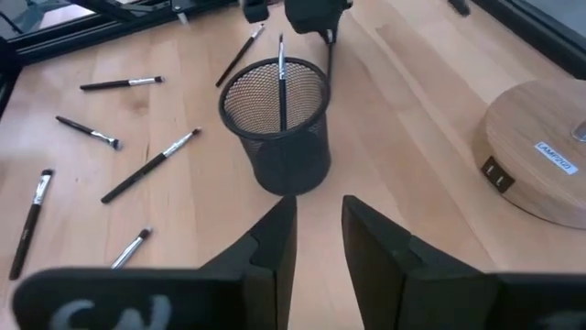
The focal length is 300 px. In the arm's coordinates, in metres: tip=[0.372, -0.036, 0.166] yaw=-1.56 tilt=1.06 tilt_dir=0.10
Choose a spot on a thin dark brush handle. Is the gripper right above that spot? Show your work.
Thin dark brush handle: at (149, 166)
Spot straight below the gripper: (340, 321)
Error right in the picture ~ -0.199 m
Error up in the picture ~ 0.162 m
Picture right, in the arm's axes = (cos(yaw), sin(yaw)) = (cos(-1.56), sin(-1.56)) = (0.011, -1.000)
Picture up, in the arm's axes = (-sin(yaw), cos(yaw)) = (1.000, 0.011)
Move = error right * picture right + error up * picture up = -0.199 * (0.011, -1.000) + 0.162 * (1.000, 0.011) = (0.160, 0.201) m
New position = tip + move = (0.372, -0.036) + (0.160, 0.201) = (0.532, 0.165) m
Length of the move = sqrt(0.160**2 + 0.201**2) = 0.257 m
Lined up (within 0.02 m)? 0.257 >= 0.02, so no
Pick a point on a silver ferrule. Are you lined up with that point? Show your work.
Silver ferrule: at (43, 183)
Spot straight below the gripper: (340, 321)
Error right in the picture ~ -0.335 m
Error up in the picture ~ 0.154 m
Picture right, in the arm's axes = (cos(yaw), sin(yaw)) = (cos(-1.56), sin(-1.56)) = (0.011, -1.000)
Picture up, in the arm's axes = (-sin(yaw), cos(yaw)) = (1.000, 0.011)
Move = error right * picture right + error up * picture up = -0.335 * (0.011, -1.000) + 0.154 * (1.000, 0.011) = (0.150, 0.337) m
New position = tip + move = (0.372, -0.036) + (0.150, 0.337) = (0.522, 0.301) m
Length of the move = sqrt(0.150**2 + 0.337**2) = 0.369 m
Lined up (within 0.02 m)? 0.369 >= 0.02, so no
